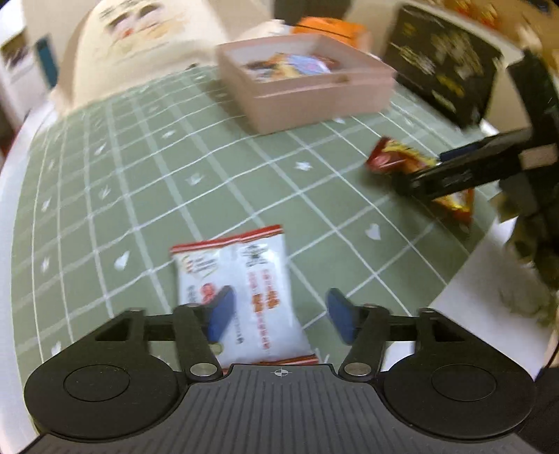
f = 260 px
Q: Out of point <406, 210> and the black box @ <443, 66>, which one is the farther away?
[1] point <406, 210>
[2] the black box @ <443, 66>
A: 2
Q: distance from camera to the red packet @ <394, 157>?
[1] 0.21 metres
[2] 0.10 metres
A: 1
Q: For point <390, 74> and the white snack packet @ <244, 290>, how much farther from the camera is the first?
[1] 0.11 metres
[2] 0.05 metres
A: 1
Q: distance camera the cream printed bag @ <132, 45>
[1] 0.35 metres
[2] 0.89 metres
[3] 0.56 metres
[4] 0.22 metres
A: 1
Q: How far away does the pink box @ <314, 94> sit from the point where this was shot?
[1] 0.47 metres
[2] 0.14 metres
[3] 0.25 metres
[4] 0.86 metres
A: 3
Q: Depth estimate for point <422, 265>, please.
[1] 0.48 metres
[2] 0.30 metres
[3] 0.18 metres
[4] 0.78 metres
A: 3
Q: Please report the distance between the lens and point <327, 276>.
[1] 0.18 metres
[2] 0.09 metres
A: 1
Q: What's the depth to point <84, 131>?
[1] 0.67 metres
[2] 0.31 metres
A: 2
